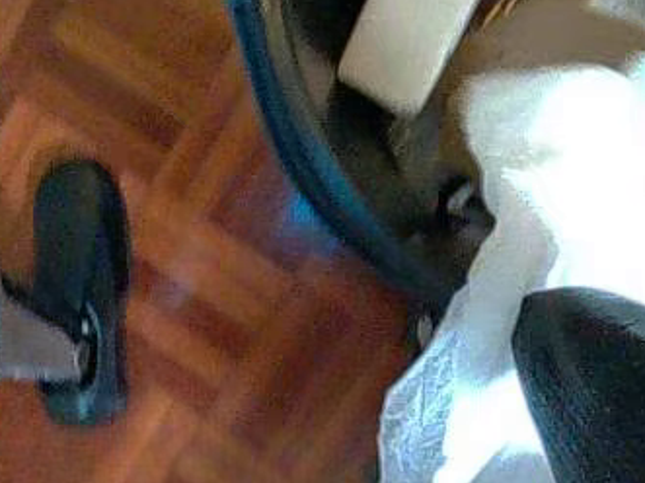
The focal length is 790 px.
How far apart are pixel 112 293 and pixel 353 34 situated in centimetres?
32.6

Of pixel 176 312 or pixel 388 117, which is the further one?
pixel 176 312

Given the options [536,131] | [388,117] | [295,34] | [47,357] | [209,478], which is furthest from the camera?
[209,478]

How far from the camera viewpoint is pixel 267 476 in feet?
1.99

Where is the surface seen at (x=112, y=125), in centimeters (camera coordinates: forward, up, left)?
(58.0, 8.7, 15.9)

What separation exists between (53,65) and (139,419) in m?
0.28

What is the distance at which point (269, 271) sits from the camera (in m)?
0.59

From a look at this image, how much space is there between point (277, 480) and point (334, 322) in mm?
133

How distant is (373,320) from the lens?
0.59 meters

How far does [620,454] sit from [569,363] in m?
0.01

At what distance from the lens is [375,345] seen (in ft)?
1.93

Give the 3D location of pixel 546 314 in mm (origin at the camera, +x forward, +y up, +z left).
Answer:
(98, -9, -27)

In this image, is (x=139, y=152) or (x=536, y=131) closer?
(x=536, y=131)

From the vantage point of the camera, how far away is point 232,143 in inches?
22.67

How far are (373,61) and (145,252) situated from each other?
31.9 centimetres

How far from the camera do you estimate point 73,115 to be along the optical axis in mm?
581

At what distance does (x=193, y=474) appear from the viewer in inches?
24.02

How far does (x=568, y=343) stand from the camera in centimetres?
9.2

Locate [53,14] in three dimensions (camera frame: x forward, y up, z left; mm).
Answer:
(573, 169, 202)

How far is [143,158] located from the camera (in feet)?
1.91

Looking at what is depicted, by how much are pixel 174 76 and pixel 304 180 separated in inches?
12.39

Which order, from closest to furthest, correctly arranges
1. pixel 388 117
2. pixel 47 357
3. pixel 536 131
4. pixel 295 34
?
pixel 536 131 < pixel 295 34 < pixel 388 117 < pixel 47 357

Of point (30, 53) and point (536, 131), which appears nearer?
point (536, 131)
